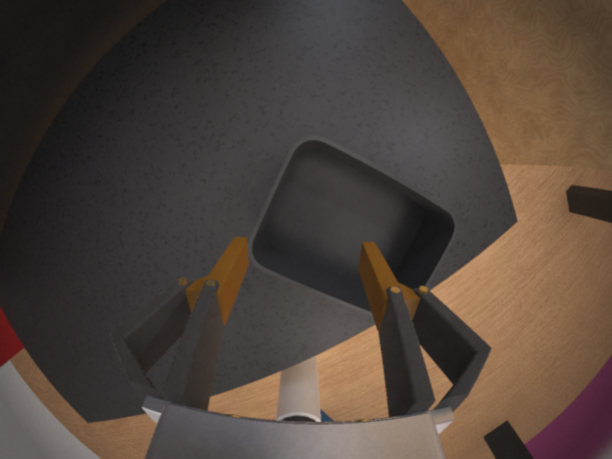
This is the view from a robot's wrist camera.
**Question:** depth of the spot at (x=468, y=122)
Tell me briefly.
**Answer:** Its depth is about 296 millimeters.

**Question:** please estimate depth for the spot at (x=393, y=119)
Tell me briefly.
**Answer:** Approximately 297 millimeters.

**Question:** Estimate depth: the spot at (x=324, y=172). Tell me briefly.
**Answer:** 309 millimeters from the camera.

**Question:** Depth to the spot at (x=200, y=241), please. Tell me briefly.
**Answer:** The depth is 330 millimeters.

